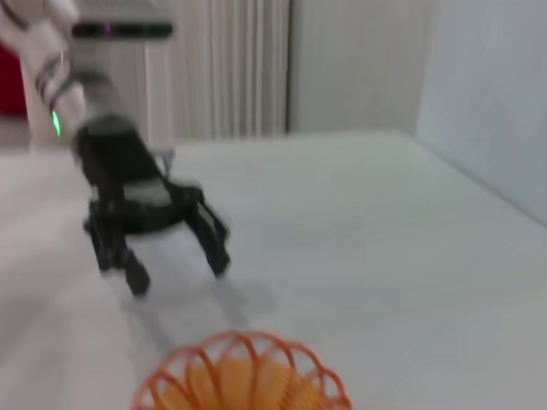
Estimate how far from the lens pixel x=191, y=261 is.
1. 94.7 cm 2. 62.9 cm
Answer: 2. 62.9 cm
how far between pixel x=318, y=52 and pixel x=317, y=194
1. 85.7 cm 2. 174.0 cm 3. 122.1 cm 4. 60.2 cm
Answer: 1. 85.7 cm
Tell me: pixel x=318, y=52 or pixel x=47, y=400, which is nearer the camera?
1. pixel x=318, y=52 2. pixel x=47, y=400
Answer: 2. pixel x=47, y=400
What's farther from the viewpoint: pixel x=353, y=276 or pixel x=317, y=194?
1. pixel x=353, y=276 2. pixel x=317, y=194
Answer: 2. pixel x=317, y=194
